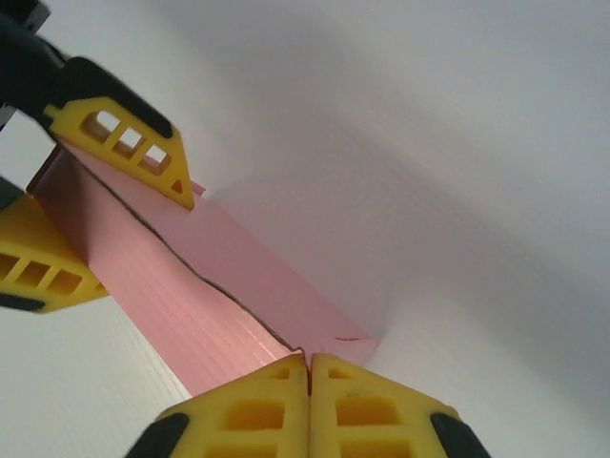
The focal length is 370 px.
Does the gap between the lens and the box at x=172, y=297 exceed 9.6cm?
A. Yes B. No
A
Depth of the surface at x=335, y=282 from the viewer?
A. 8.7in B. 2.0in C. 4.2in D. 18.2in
A
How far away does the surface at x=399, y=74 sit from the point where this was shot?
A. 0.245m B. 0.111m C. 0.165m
A
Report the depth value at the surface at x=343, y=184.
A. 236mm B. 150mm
A
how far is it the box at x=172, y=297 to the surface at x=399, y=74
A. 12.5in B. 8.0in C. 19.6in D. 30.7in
B
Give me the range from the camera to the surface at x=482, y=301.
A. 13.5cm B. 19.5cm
B
